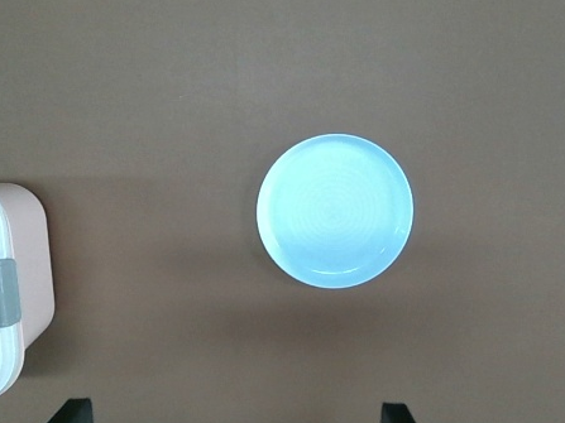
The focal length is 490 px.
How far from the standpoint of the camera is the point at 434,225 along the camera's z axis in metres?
0.602

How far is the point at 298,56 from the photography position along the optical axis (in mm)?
576

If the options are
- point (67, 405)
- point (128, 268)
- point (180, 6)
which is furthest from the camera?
point (128, 268)

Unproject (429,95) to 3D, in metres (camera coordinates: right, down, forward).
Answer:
(0.171, -0.135, 0.582)

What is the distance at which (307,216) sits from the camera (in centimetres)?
59.3

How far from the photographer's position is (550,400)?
63.0cm

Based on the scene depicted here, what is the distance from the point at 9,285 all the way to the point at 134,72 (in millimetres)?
278

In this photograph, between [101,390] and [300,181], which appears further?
[101,390]

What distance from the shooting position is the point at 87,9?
1.867ft

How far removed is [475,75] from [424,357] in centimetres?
35.3

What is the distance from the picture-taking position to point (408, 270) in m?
0.609

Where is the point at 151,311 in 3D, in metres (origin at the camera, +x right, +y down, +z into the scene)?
(-0.168, 0.128, 0.615)

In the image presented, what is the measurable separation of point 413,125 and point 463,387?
343 millimetres

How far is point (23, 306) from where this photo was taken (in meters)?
0.489

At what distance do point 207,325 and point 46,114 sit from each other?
324 mm

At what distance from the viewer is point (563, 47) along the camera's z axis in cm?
57.5

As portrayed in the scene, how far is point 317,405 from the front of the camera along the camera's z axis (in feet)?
2.072

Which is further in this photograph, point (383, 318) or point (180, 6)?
point (383, 318)

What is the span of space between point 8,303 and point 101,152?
8.43 inches

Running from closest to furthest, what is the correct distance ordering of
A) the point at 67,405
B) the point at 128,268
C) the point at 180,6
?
1. the point at 67,405
2. the point at 180,6
3. the point at 128,268

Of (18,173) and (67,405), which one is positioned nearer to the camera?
(67,405)

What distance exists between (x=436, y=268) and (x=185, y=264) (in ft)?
1.028

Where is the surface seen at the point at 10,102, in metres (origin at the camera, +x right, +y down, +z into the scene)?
(-0.325, -0.130, 0.582)
